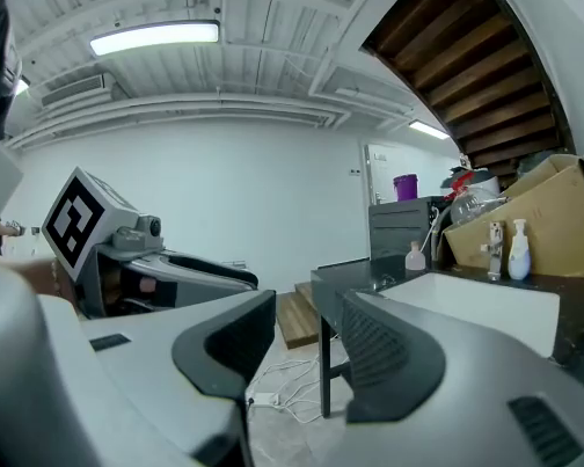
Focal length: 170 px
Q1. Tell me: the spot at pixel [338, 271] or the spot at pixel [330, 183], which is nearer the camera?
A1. spot at pixel [338, 271]

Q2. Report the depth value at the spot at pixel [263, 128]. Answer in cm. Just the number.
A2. 227

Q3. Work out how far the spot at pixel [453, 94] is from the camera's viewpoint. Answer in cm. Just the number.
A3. 100

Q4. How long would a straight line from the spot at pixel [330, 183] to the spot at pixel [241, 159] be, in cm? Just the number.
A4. 137

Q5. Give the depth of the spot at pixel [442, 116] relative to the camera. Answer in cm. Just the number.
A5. 134

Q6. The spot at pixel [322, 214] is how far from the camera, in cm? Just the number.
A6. 255

